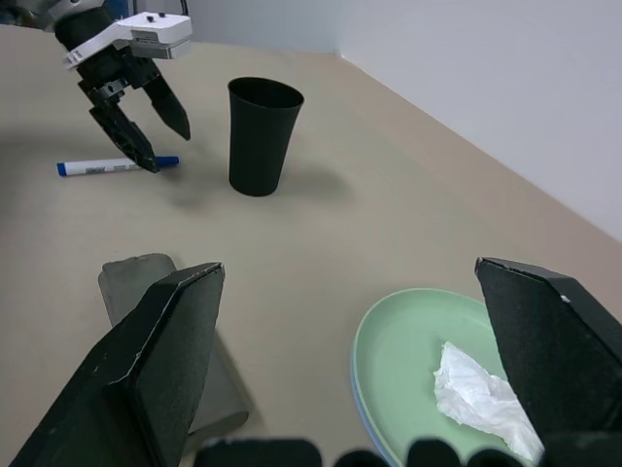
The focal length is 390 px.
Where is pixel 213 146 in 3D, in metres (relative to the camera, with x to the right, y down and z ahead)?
(-0.122, -0.116, 0.503)

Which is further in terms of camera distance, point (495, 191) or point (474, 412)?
point (495, 191)

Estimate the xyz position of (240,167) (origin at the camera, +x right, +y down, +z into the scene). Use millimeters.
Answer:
(-72, -73, 421)

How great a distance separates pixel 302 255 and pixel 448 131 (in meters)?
0.496

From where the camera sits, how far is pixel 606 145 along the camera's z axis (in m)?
0.553

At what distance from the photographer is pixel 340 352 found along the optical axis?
30.7 cm

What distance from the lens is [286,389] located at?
0.272 meters

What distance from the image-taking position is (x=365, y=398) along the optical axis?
0.873ft

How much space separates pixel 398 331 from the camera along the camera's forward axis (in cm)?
31.8

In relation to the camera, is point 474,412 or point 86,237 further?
point 86,237

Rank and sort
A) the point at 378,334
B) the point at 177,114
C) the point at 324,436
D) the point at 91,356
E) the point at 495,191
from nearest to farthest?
the point at 91,356 → the point at 324,436 → the point at 378,334 → the point at 177,114 → the point at 495,191

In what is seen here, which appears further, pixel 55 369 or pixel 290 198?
pixel 290 198

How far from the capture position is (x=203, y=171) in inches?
18.05

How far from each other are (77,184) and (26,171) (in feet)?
0.181

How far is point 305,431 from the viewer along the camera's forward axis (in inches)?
9.98

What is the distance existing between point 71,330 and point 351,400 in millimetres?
212

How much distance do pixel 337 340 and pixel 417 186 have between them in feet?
1.012

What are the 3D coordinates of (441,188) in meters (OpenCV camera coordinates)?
(0.199, -0.067, 0.557)

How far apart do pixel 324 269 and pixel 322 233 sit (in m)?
0.054

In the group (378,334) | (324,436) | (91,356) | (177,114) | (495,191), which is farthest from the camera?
(495,191)

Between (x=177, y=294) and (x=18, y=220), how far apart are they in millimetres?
362

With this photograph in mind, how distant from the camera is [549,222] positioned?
1.798 feet

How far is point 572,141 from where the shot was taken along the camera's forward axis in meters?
0.588
